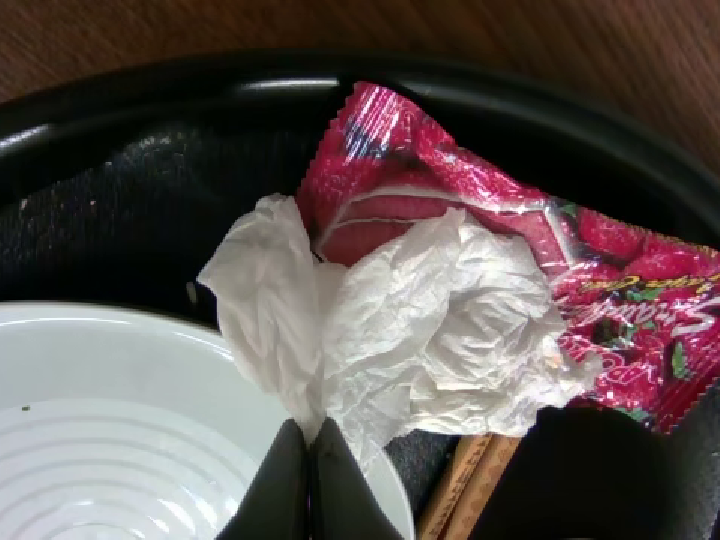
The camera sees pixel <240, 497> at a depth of fourteen centimetres.
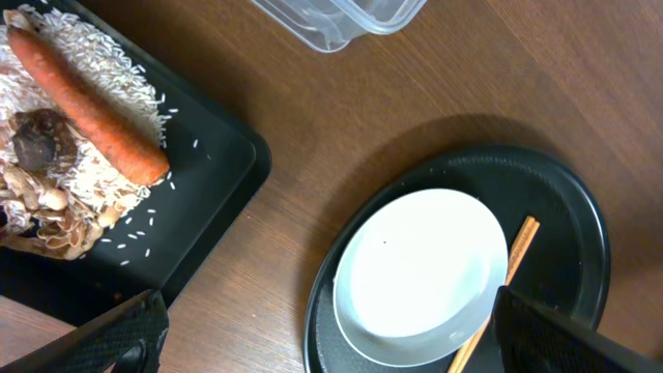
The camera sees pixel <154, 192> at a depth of twenty-seven centimetres.
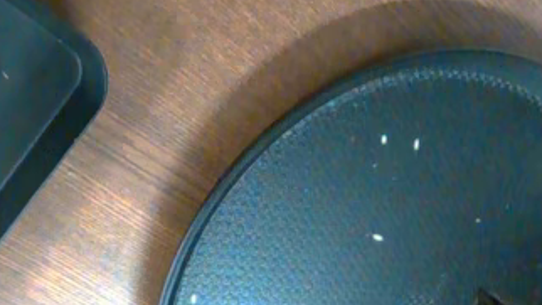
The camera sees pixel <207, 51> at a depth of twenty-nine centimetres.
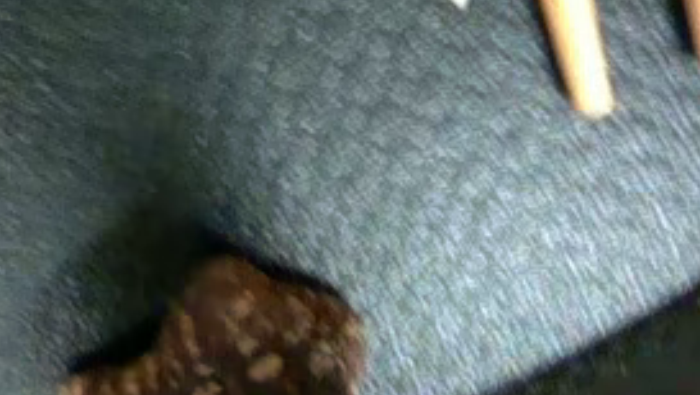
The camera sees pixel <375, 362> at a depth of thirteen centimetres.
